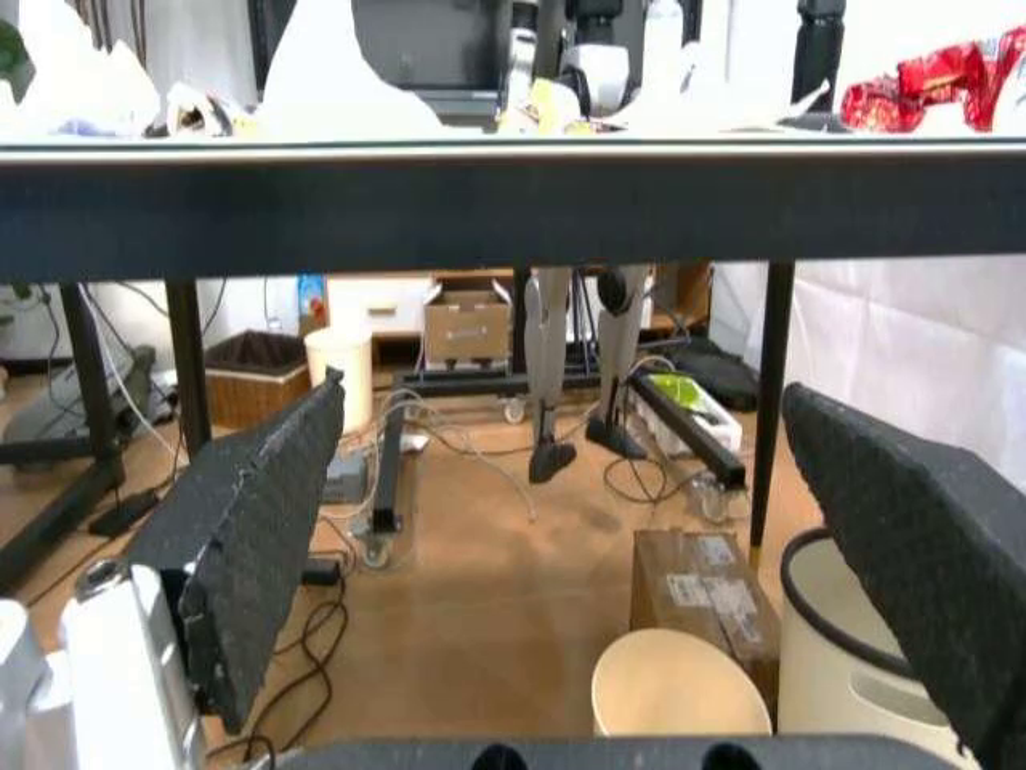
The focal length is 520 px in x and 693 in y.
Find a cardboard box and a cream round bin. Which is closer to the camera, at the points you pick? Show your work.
Cardboard box: pixel (465, 321), depth ≈ 216.4 cm
Cream round bin: pixel (661, 682), depth ≈ 78.2 cm
Depths: 78.2 < 216.4
Closer: cream round bin
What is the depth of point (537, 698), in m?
1.02
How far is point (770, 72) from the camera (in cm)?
192.6
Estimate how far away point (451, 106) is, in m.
2.32
